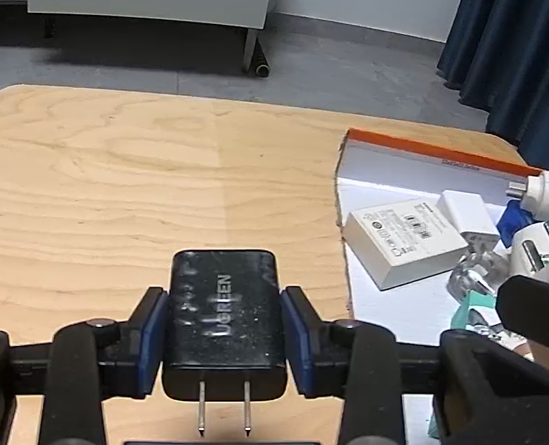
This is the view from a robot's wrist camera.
Q: whats closer to the camera pixel [346, 90] or pixel [398, 250]
A: pixel [398, 250]
Q: Relative to pixel [352, 371], how far back does pixel [225, 301] sit?
A: 6.0 cm
Q: How long would a straight line from pixel [167, 52] to pixel [72, 3] be?
A: 38.8 cm
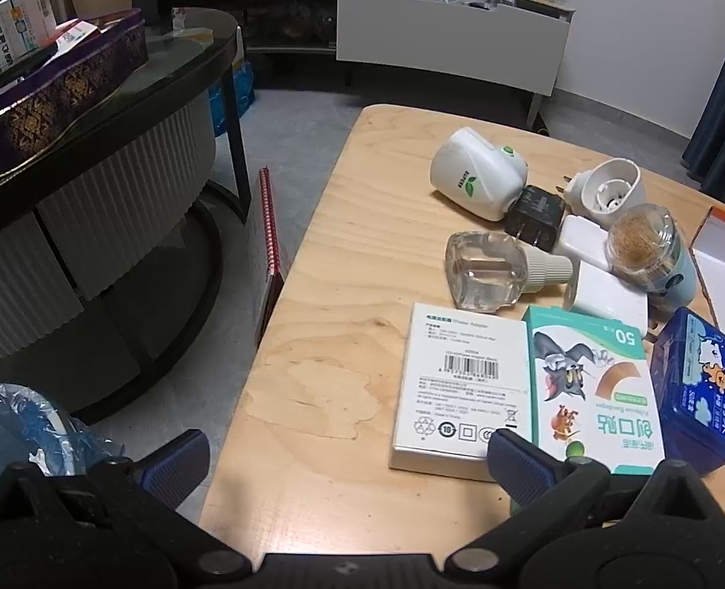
Q: whats closer to the camera pixel [619, 185] or pixel [570, 131]
A: pixel [619, 185]
Q: Relative to pixel [543, 19], how far back does pixel [467, 103] sit?
A: 46.5 cm
Q: How long would a straight line from pixel [710, 399] to pixel [168, 547] be?
A: 24.8 cm
